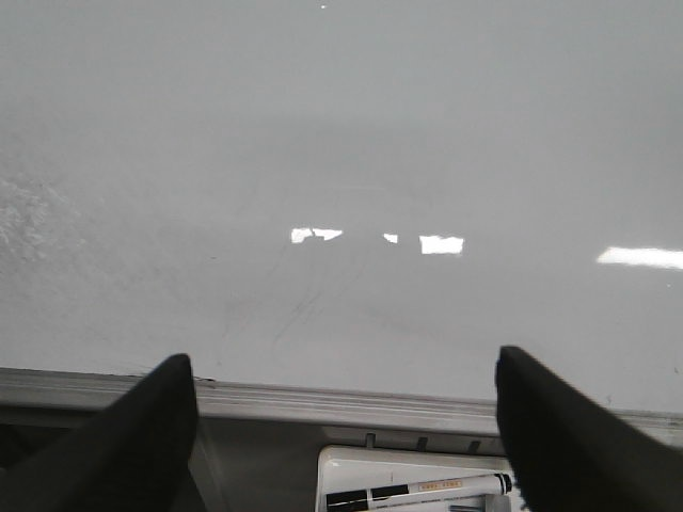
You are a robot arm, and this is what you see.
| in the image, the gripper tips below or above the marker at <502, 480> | above |
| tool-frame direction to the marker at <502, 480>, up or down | down |
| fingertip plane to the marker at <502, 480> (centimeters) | 21.6 |
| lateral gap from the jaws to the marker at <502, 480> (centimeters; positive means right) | 12.3 |
